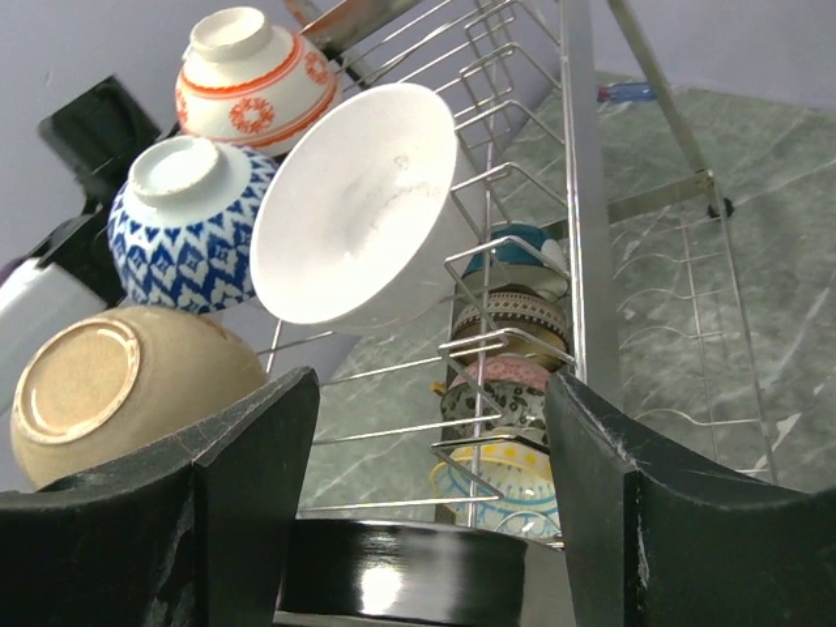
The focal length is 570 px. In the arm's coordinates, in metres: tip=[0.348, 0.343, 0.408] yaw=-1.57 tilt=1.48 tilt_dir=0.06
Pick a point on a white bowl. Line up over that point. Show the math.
White bowl: pixel (361, 225)
Where the gripper would land: (765, 579)
Gap right in the image ≈ -0.066 m
Gap up in the image ≈ 0.111 m
Image right, in the arm's axes = (cos(yaw), sin(yaw)) = (cos(-1.57), sin(-1.57)) = (0.001, -1.000)
Image up, in the arm's axes = (-sin(yaw), cos(yaw)) = (1.000, 0.001)
Move = gap right × image right + gap up × image up = -0.066 × (0.001, -1.000) + 0.111 × (1.000, 0.001) = (0.111, 0.066) m
Goal = tip + move = (0.348, 0.343) + (0.111, 0.066) = (0.459, 0.409) m
Distance to move = √(0.111² + 0.066²) = 0.129 m
Already lined up (within 0.02 m)? 0.129 ≥ 0.02, so no
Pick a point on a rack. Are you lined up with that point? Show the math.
Rack: pixel (730, 421)
Where the gripper would land: (765, 579)
Gap right in the image ≈ 0.007 m, ignoring height (the point only appears left of the landing spot because of the viewpoint)
Gap up in the image ≈ 0.122 m
Image right, in the arm's axes = (cos(yaw), sin(yaw)) = (cos(-1.57), sin(-1.57)) = (0.001, -1.000)
Image up, in the arm's axes = (-sin(yaw), cos(yaw)) = (1.000, 0.001)
Move = gap right × image right + gap up × image up = 0.007 × (0.001, -1.000) + 0.122 × (1.000, 0.001) = (0.122, -0.007) m
Goal = tip + move = (0.348, 0.343) + (0.122, -0.007) = (0.470, 0.336) m
Distance to move = √(0.122² + (-0.007)²) = 0.122 m
Lined up (within 0.02 m)? 0.122 ≥ 0.02, so no
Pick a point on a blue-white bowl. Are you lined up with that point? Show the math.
Blue-white bowl: pixel (188, 199)
Where the gripper would land: (765, 579)
Gap right in the image ≈ -0.151 m
Gap up in the image ≈ 0.143 m
Image right, in the arm's axes = (cos(yaw), sin(yaw)) = (cos(-1.57), sin(-1.57)) = (0.001, -1.000)
Image up, in the arm's axes = (-sin(yaw), cos(yaw)) = (1.000, 0.001)
Move = gap right × image right + gap up × image up = -0.151 × (0.001, -1.000) + 0.143 × (1.000, 0.001) = (0.143, 0.151) m
Goal = tip + move = (0.348, 0.343) + (0.143, 0.151) = (0.491, 0.494) m
Distance to move = √(0.143² + 0.151²) = 0.208 m
Lined up (within 0.02 m)? 0.208 ≥ 0.02, so no
